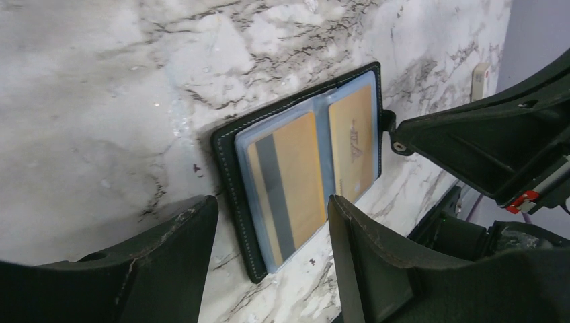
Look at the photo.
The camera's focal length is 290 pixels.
Between the card holder located at (x=294, y=127) and the gold credit card located at (x=351, y=109), my fingertips are closest to the card holder.
